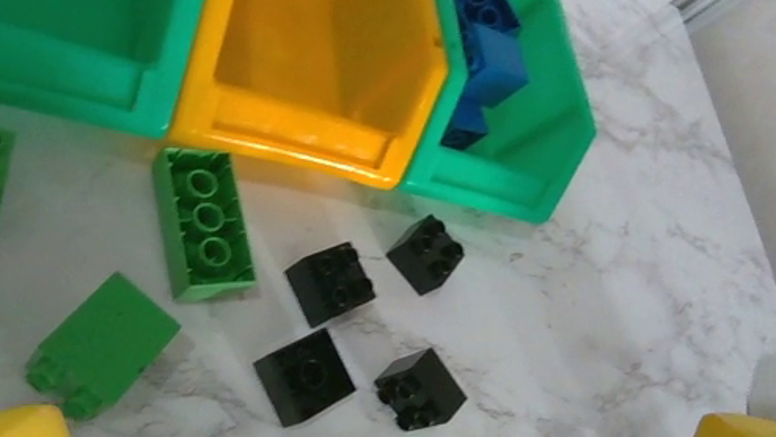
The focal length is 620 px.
Operator: If the robot shifts sideways to the camera's left, does it go toward or away from the green lego at (95, 356)?
Robot: Toward
Operator: With x increasing rightward, is the step dx from the image centre to the long green brick at (209, 261) positive?
Robot: No
Operator: To retreat from the long green brick at (209, 261), should a gripper at the image's centre head right or left in the picture?
Robot: Right
Operator: If the image centre were the origin and the x-axis pointed right, would the green lego at (95, 356)'s x value be positive or negative?
Robot: Negative
